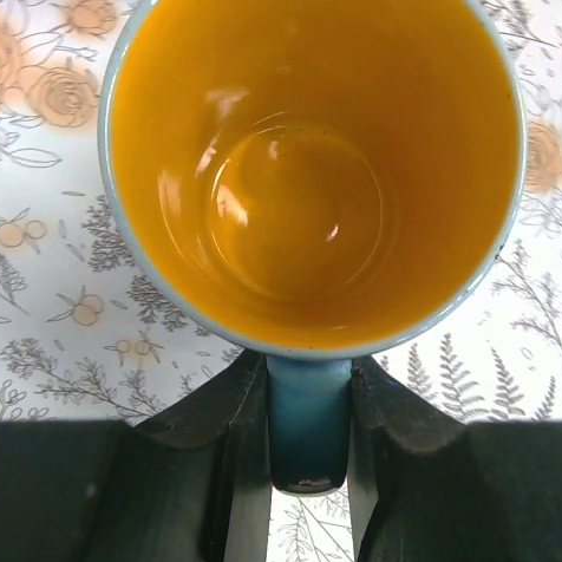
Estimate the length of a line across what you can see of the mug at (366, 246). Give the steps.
Actual span: about 7.4 cm
Endpoints: (129, 246), (501, 246)
Apparent span = 501 - 129 = 372 px
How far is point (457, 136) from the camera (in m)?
0.11
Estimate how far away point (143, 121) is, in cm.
9.8
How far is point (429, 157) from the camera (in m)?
0.12
